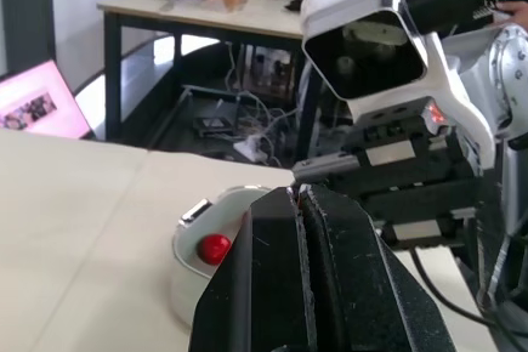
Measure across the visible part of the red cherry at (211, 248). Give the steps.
Real span ≈ 2.7 cm
Edge pixels: (204, 261), (221, 235)
Span in pixels = √((221 - 204)² + (261 - 235)²) = 31 px
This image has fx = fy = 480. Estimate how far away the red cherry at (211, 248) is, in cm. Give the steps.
Depth = focal length × real span / span in pixels = 480 × 2.7 / 31 = 41.8 cm
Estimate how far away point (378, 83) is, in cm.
20.2
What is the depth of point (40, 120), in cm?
95.9
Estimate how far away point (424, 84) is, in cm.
20.1
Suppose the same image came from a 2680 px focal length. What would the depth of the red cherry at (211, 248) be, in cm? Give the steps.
Depth = focal length × real span / span in pixels = 2680 × 2.7 / 31 = 233.4 cm
